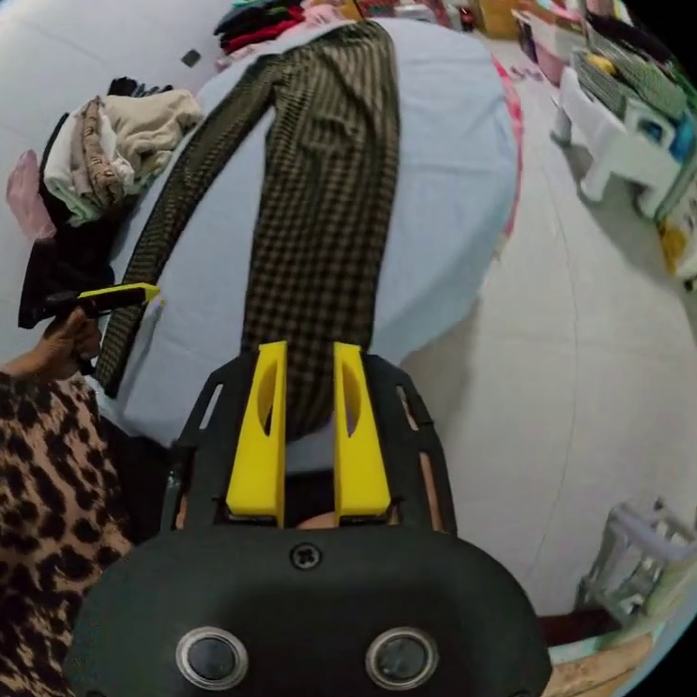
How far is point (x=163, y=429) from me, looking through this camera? 43.3 cm
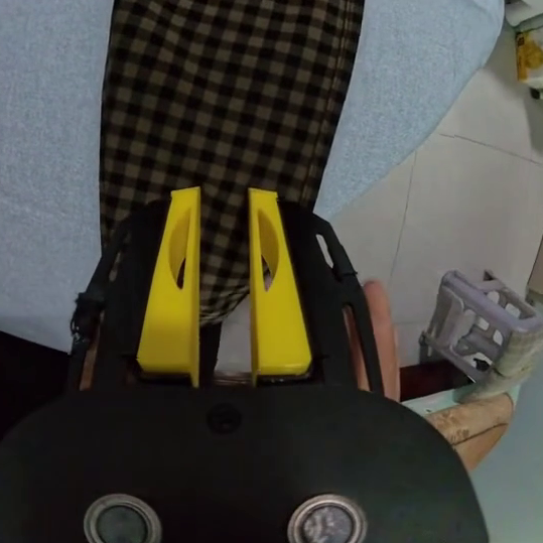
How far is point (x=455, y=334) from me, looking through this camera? 155.8 cm
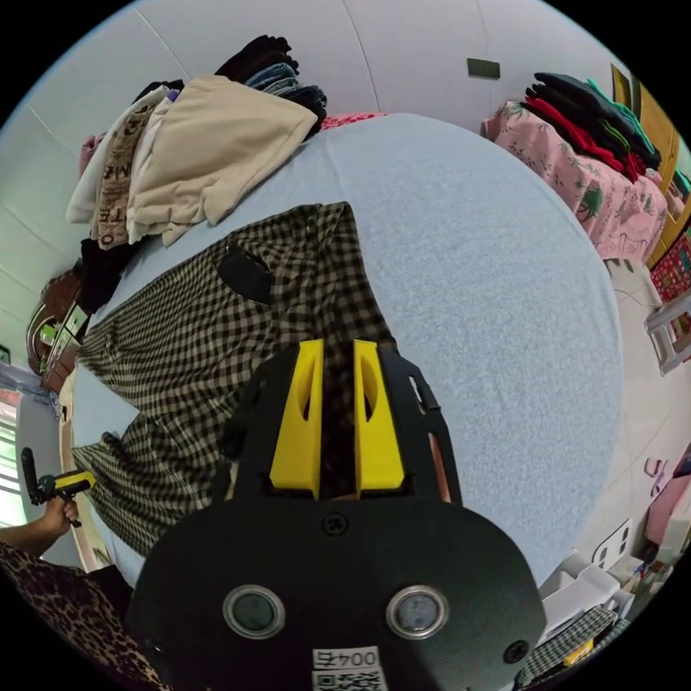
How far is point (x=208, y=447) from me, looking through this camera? 22.6 cm
